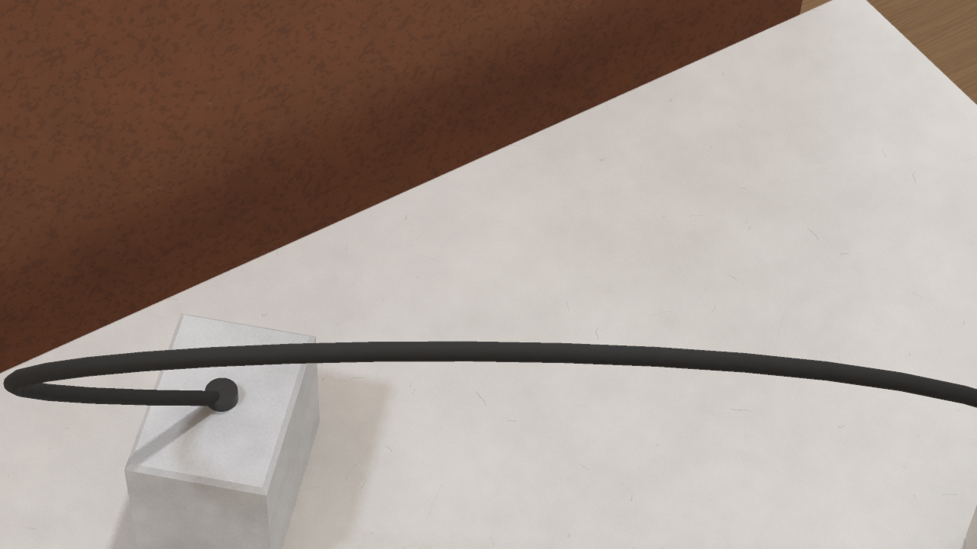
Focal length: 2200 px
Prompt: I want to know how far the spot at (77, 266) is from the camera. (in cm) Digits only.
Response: 99.7

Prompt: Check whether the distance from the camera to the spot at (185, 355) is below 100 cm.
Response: Yes.

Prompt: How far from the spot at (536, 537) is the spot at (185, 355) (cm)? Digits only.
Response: 28.7

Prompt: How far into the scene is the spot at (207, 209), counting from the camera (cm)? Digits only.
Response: 102.1

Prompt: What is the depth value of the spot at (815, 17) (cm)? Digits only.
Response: 109.8

